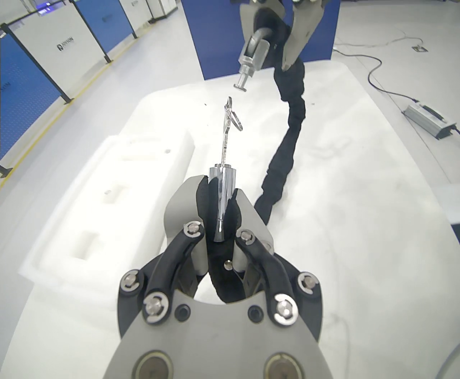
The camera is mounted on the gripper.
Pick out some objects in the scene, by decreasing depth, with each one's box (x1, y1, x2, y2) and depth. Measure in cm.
blue partition panel: [75, 0, 132, 52], 316.6 cm
white partition panel: [15, 4, 104, 91], 238.6 cm
blue partition panel: [182, 0, 340, 79], 45.6 cm
white foam block: [20, 132, 194, 309], 25.8 cm

